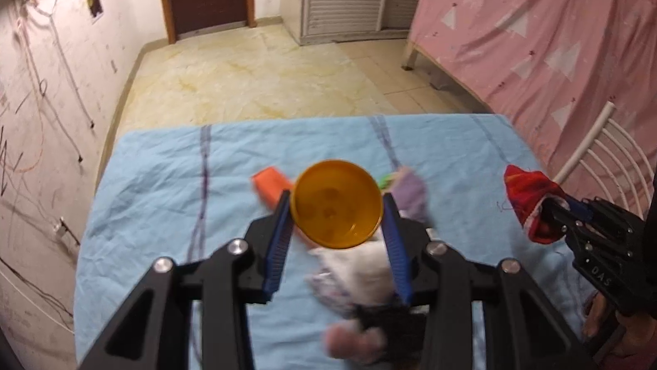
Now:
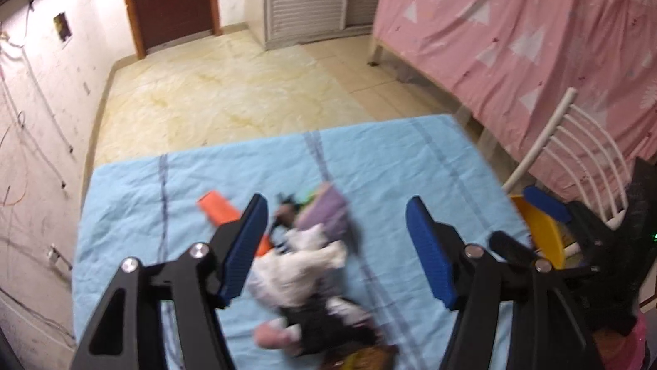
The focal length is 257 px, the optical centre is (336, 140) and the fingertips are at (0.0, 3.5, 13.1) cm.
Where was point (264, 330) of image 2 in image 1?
[336, 335]
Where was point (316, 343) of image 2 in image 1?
[401, 349]
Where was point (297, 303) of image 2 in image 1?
[381, 302]
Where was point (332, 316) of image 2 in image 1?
[415, 317]
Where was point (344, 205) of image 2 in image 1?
[422, 192]
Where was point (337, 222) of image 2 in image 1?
[417, 210]
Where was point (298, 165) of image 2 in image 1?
[365, 149]
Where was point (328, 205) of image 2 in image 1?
[408, 191]
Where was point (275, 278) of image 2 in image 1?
[357, 271]
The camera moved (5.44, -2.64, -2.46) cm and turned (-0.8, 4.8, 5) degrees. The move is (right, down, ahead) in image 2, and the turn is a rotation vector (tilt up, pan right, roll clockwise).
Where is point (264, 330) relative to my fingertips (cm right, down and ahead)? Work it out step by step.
Match in image 1: (336, 335)
Lens distortion: too large to triangulate
Depth by eye ≈ 14.7 cm
Right of the camera ≈ -5.4 cm
Down from the camera ≈ 14.2 cm
Offset = (right, down, depth) - fingertips = (-5.4, 14.2, 14.7) - (0.0, 3.5, 13.1) = (-5.4, 10.7, 1.6) cm
Between the fingers? no
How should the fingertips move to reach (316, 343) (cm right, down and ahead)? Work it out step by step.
Match in image 1: (401, 349)
Lens distortion: too large to triangulate
Depth by eye ≈ 14.1 cm
Right of the camera ≈ -1.5 cm
Down from the camera ≈ 14.6 cm
Offset = (right, down, depth) - fingertips = (-1.5, 14.6, 14.1) - (0.0, 3.5, 13.1) = (-1.5, 11.1, 1.0) cm
Between the fingers? no
